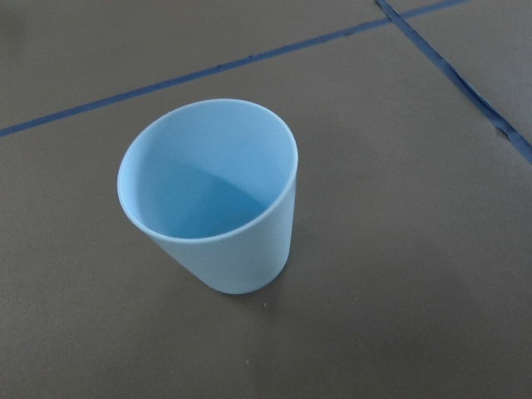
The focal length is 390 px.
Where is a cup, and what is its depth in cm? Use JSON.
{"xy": [205, 184], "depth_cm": 21.2}
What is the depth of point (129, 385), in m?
0.194
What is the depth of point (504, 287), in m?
0.196
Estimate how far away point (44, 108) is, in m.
0.334
